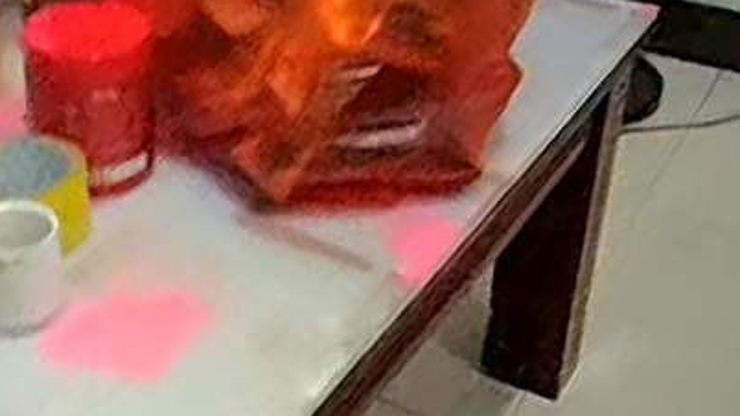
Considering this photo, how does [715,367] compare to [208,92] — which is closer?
[208,92]

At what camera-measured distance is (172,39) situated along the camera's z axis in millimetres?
953

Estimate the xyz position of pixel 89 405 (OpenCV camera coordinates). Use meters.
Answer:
(-0.179, 0.127, 0.761)

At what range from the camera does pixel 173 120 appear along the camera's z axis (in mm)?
982

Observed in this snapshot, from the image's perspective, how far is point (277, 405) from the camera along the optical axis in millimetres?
798

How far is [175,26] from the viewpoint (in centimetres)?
94.5

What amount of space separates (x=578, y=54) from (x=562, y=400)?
0.451 meters

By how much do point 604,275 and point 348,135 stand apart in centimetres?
70.7

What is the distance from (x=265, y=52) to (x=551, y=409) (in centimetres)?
77.8

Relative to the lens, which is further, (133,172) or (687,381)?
(687,381)

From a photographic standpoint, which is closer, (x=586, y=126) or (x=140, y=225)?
(x=140, y=225)

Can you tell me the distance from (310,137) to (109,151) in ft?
0.532

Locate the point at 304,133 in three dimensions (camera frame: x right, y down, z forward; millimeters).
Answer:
(-52, -59, 947)

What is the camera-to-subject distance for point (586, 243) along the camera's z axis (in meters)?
1.561

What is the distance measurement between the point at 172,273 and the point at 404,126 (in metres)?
0.214

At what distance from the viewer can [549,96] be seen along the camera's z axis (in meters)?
1.367

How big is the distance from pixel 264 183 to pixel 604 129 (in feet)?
1.969

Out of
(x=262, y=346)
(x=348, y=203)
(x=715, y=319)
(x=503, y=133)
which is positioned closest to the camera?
(x=262, y=346)

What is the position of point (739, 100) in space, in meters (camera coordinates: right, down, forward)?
(0.662, -0.197, 2.246)

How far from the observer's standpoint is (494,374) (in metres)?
1.560

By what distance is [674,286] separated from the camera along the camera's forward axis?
1543 mm

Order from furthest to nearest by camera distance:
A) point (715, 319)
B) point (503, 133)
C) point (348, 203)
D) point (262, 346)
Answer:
1. point (715, 319)
2. point (503, 133)
3. point (348, 203)
4. point (262, 346)

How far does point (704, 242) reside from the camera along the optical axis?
1524 mm
